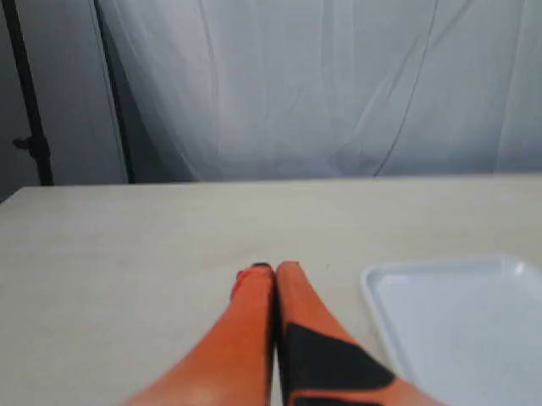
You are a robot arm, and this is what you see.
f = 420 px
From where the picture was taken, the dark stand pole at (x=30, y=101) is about 29.5 inches away.
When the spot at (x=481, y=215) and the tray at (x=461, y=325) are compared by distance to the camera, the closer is the tray at (x=461, y=325).
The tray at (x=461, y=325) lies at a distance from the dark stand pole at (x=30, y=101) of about 29.8 inches.
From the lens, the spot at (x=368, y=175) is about 30.7 inches away.
